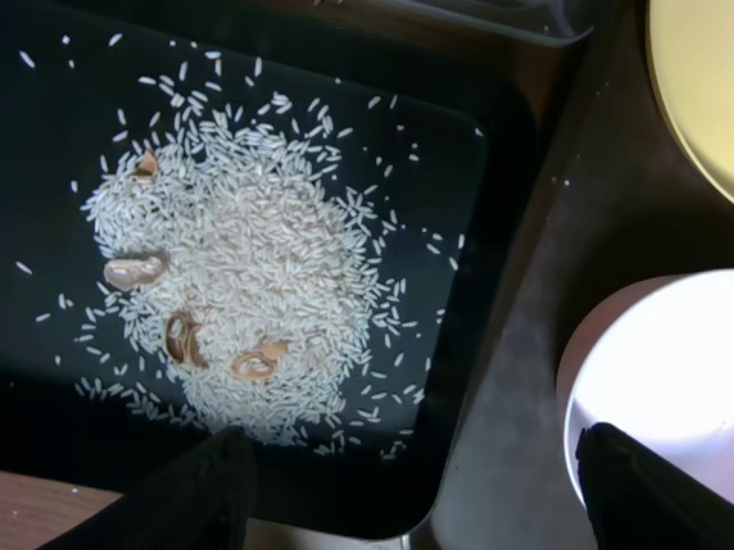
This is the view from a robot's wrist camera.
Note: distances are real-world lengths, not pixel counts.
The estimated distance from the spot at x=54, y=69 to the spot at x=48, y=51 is 0.7 centimetres.
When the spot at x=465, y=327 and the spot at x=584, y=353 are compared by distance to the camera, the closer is the spot at x=584, y=353.
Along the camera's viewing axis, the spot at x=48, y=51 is 21.0 centimetres out.
